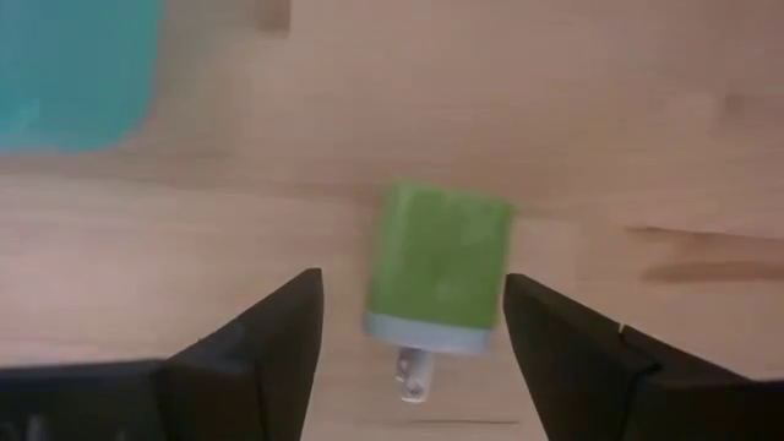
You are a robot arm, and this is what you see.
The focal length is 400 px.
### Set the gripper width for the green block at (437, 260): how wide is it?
1.4 inches.

